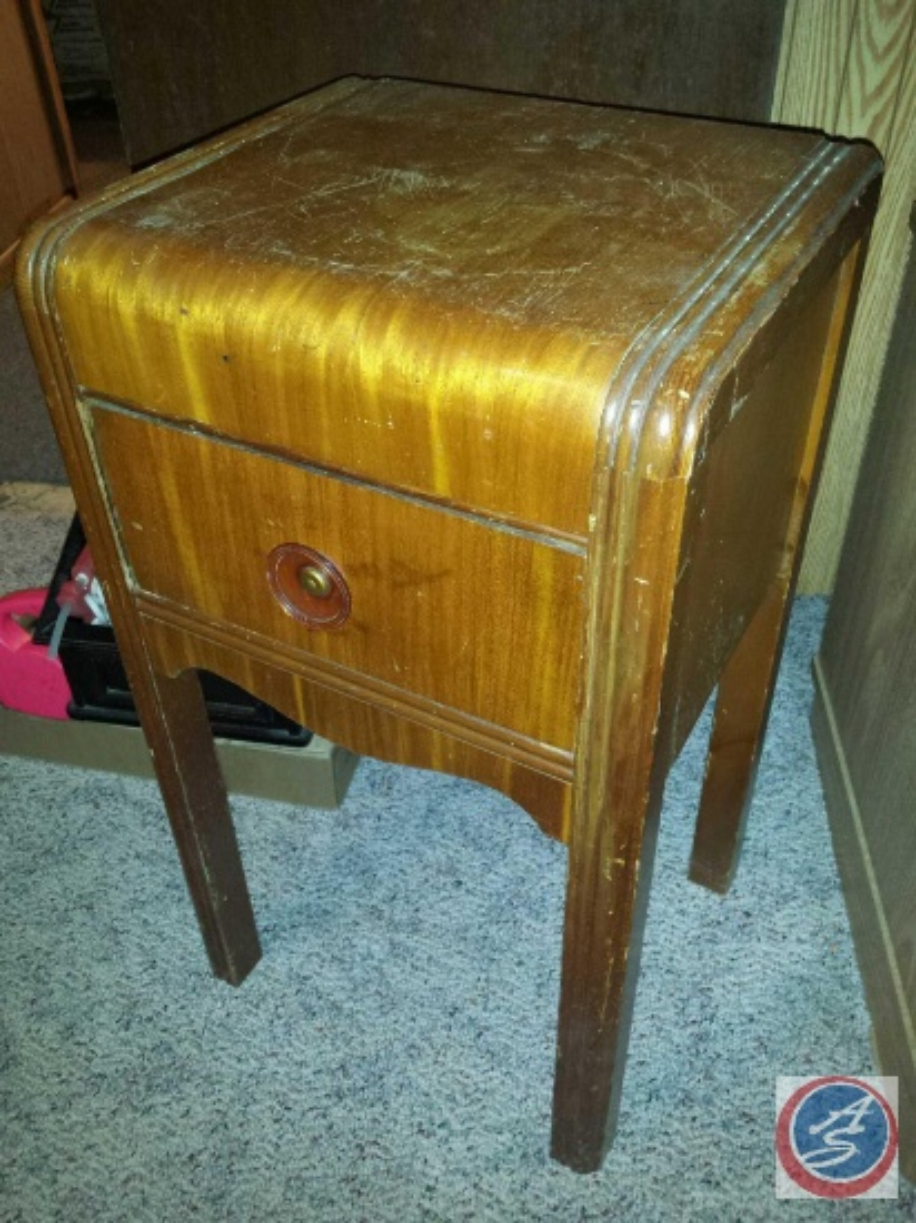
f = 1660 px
I want the one farther from the camera, the table leg at <601, 957> or the table top at <443, 281>.

The table leg is deeper.

need width of the table leg at <601, 957>
Roughly is fine.

I'd put it at 5cm.

Figure out whether the wooden cabinet at <465, 470> or the black plastic storage bin at <112, 679> is nearer the camera.

The wooden cabinet is closer.

Give the depth of the drawer front at <350, 572> relative to the camera. Roughly is fine.

I'd estimate 103cm.

What's the end-to-end length of the wooden cabinet at <465, 470>? Roughly is fine.

Approximately 67cm.

